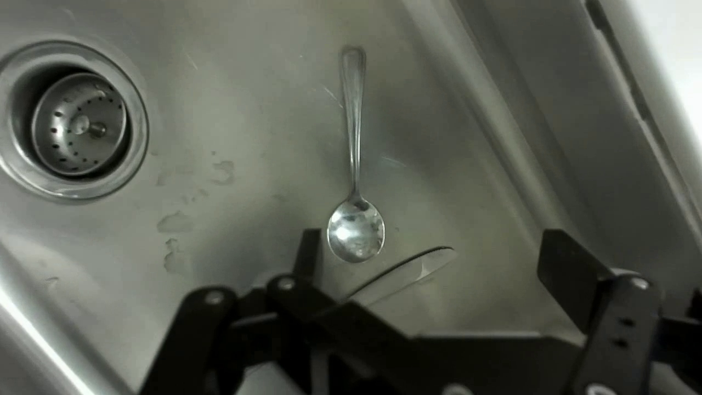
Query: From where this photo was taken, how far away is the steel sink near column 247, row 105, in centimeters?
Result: About 29.6 cm
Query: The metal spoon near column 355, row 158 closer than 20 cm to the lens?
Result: No
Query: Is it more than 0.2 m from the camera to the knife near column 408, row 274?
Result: Yes
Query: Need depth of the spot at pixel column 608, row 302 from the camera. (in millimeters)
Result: About 99 mm
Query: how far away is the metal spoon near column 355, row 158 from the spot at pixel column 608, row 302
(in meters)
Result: About 0.220 m
